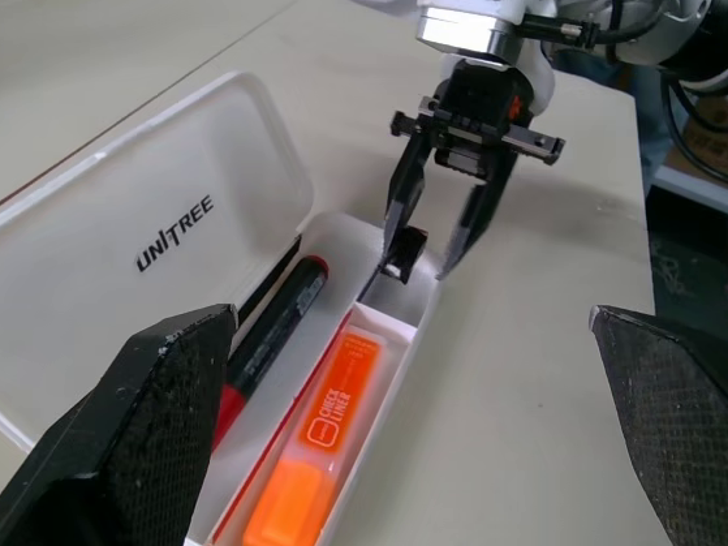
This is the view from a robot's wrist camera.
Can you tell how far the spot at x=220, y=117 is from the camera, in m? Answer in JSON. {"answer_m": 0.26}
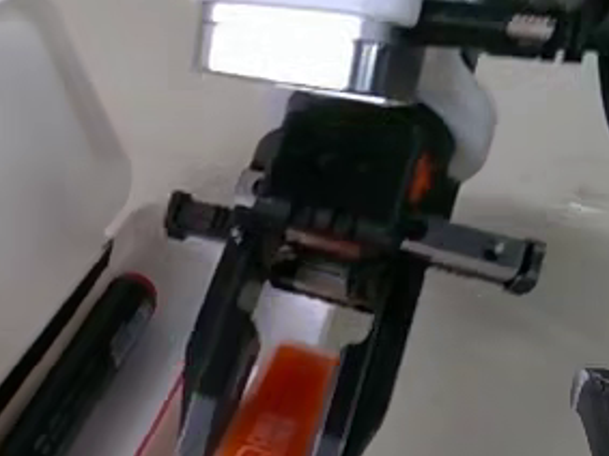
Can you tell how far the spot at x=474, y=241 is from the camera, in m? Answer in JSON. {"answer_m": 0.22}
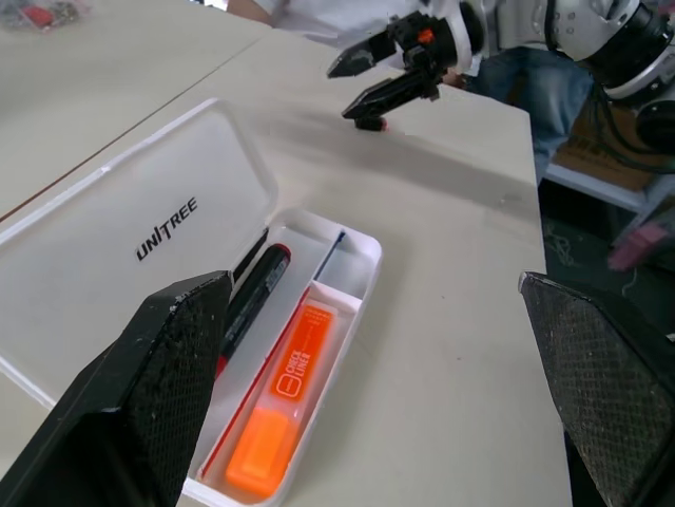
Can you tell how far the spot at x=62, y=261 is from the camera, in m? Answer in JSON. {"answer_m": 0.18}
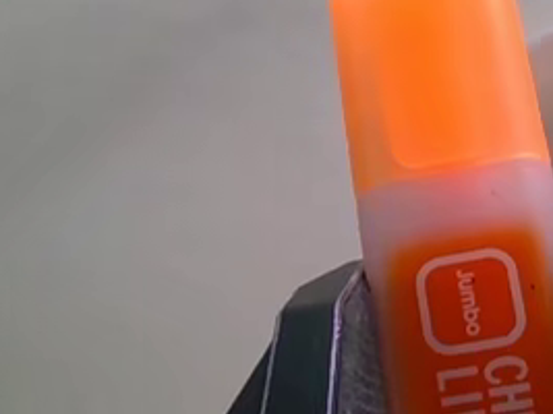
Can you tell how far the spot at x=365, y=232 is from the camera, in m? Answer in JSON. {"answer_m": 0.10}
